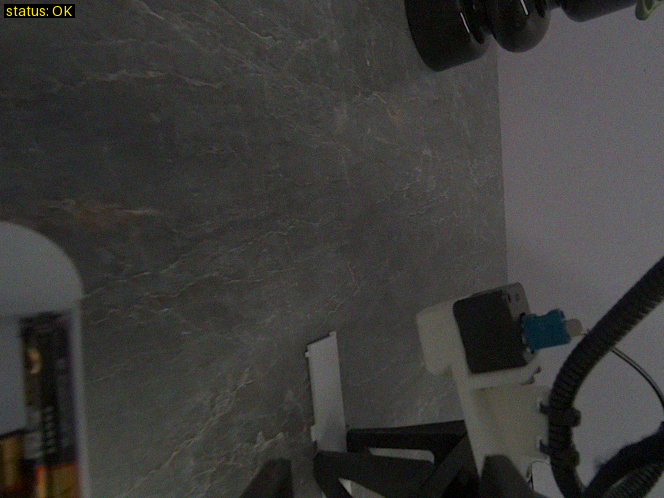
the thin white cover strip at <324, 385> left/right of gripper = left
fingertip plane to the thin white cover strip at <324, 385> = 11.8 cm
